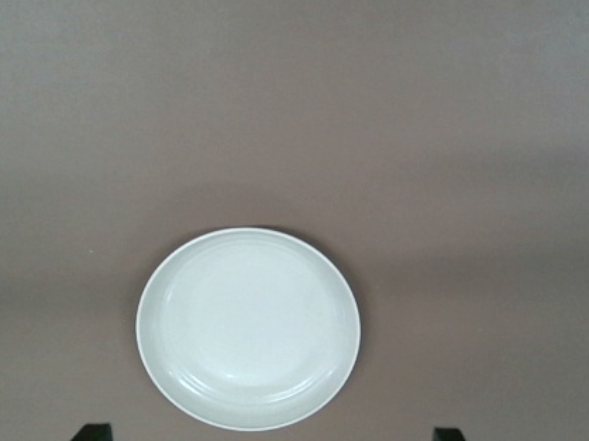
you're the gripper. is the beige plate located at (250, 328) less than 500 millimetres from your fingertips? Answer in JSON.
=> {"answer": true}
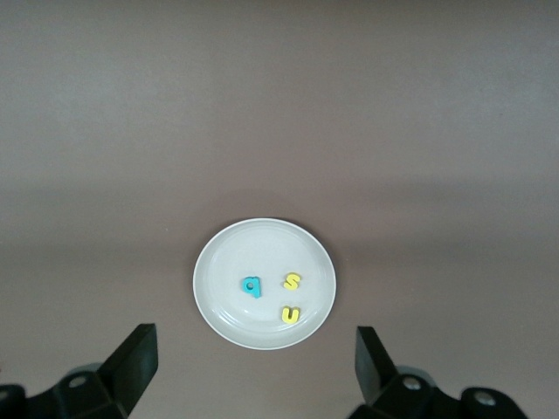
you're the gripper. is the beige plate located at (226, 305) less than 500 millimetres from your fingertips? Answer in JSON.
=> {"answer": true}
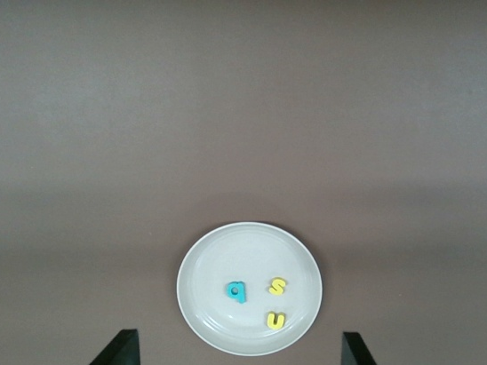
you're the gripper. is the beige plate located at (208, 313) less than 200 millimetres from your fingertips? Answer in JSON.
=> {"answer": false}
